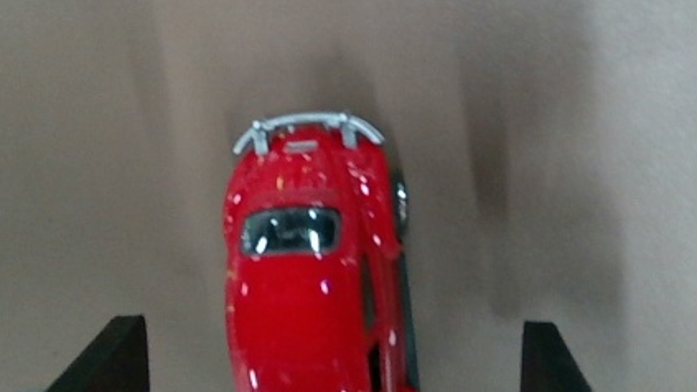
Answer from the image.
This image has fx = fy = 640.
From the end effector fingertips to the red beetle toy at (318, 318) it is 22 mm.
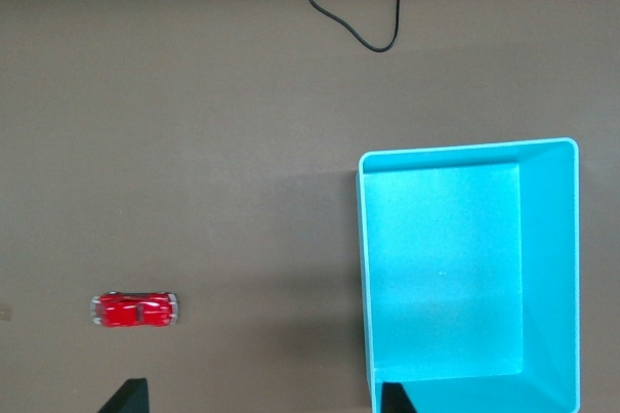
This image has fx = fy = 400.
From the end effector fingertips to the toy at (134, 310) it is 424 mm.
